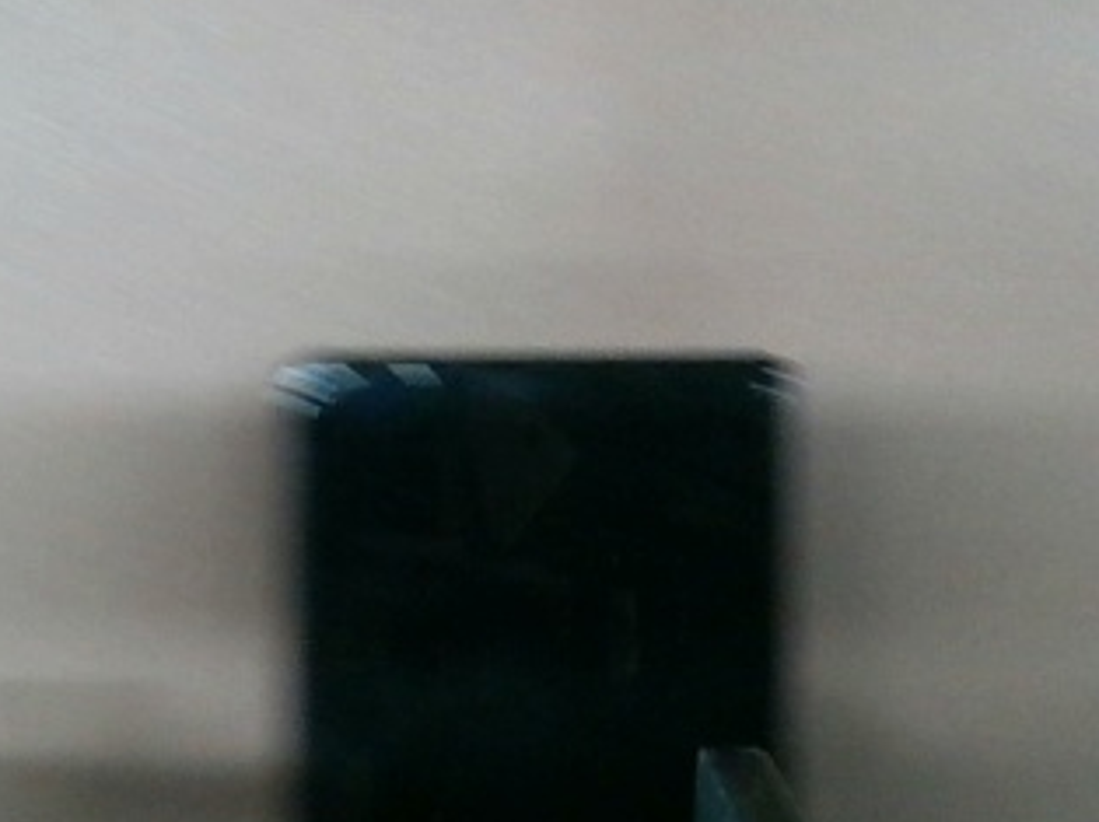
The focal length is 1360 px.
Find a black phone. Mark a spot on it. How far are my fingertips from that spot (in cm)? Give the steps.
Where the fingertips would meet: at (300, 776), depth ≈ 16.4 cm
Black phone: at (540, 543), depth ≈ 16.8 cm
Forward = object depth - fingertip depth = 16.8 - 16.4 = 0.4 cm
Right of the fingertips ≈ 2.9 cm
Down from the fingertips ≈ -2.8 cm
Distance = sqrt(forward^2 + right^2 + down^2) = sqrt(0.4^2 + 2.9^2 + (-2.8)^2) = 4.1 cm
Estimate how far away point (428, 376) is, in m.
0.17
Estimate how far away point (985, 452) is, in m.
0.20
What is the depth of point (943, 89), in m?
0.20
